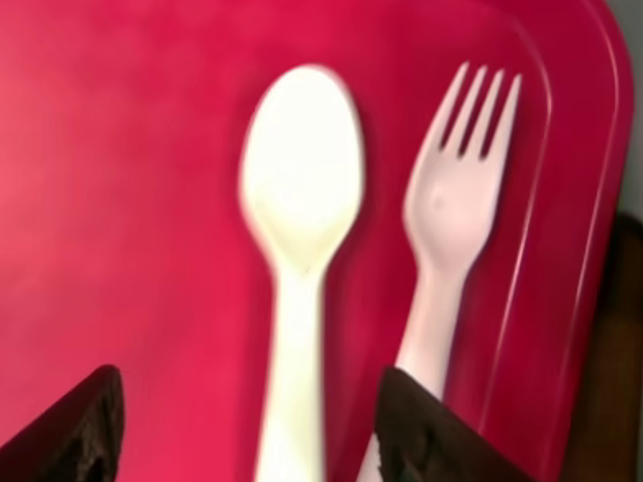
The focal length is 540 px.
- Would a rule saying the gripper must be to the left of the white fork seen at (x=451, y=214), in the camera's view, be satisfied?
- yes
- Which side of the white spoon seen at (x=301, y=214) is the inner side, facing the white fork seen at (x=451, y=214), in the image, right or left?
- right
